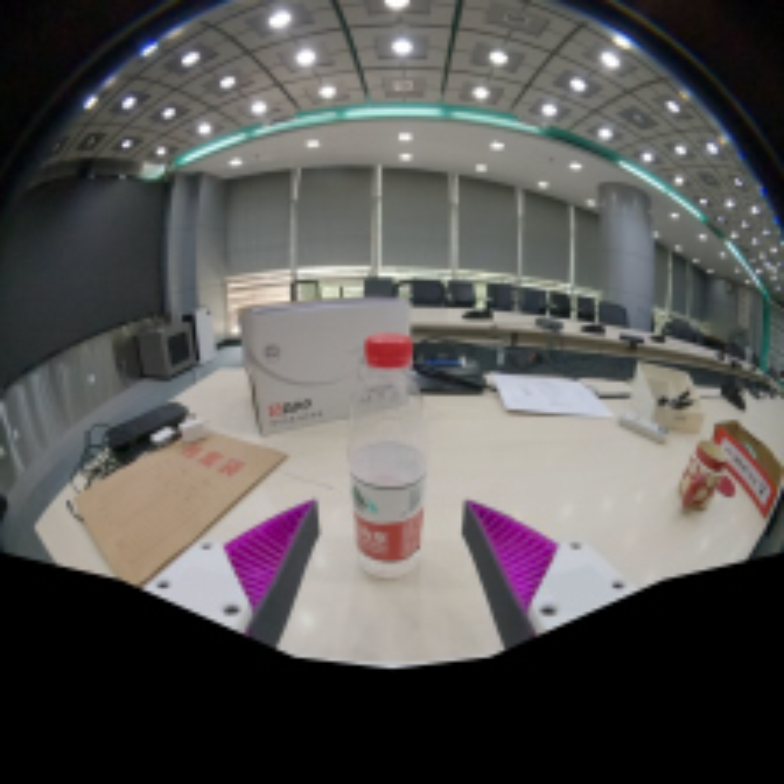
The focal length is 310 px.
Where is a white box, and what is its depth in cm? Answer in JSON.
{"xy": [299, 358], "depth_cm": 50.5}
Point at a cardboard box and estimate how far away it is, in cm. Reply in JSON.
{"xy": [652, 383], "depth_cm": 57.5}
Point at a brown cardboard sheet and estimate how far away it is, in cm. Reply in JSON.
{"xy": [148, 491], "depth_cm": 32.5}
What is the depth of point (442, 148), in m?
3.248
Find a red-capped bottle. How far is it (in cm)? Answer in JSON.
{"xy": [386, 439], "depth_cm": 20.7}
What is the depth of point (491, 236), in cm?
482.2
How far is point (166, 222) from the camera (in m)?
2.793
